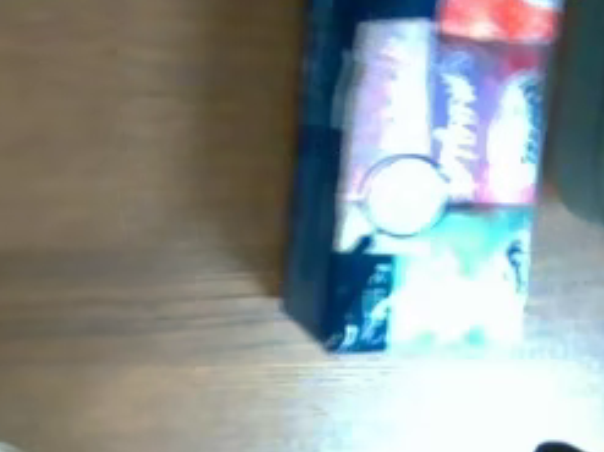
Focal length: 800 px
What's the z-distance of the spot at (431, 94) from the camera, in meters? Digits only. 0.262
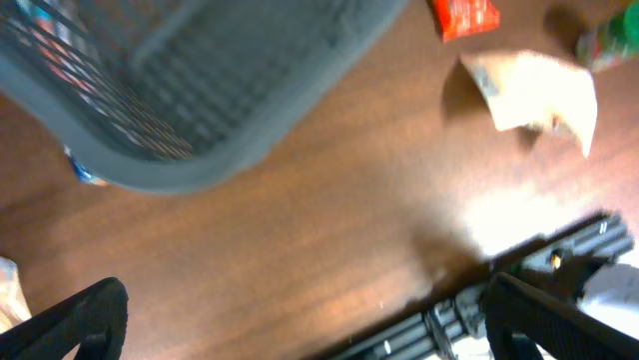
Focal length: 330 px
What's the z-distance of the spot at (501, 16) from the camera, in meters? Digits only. 0.540
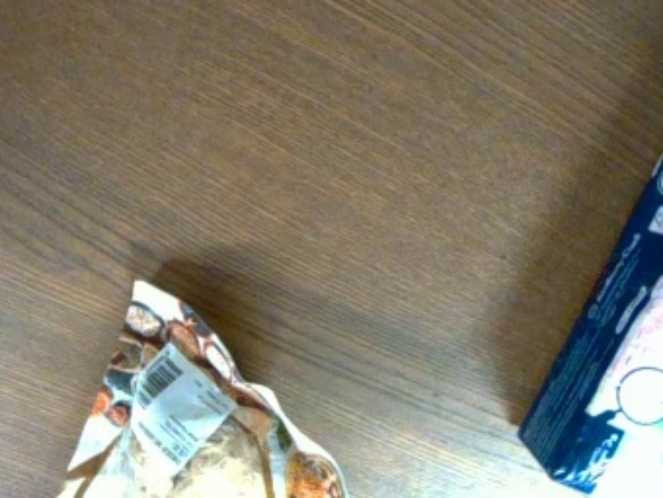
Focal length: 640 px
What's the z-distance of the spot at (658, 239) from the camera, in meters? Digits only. 0.302
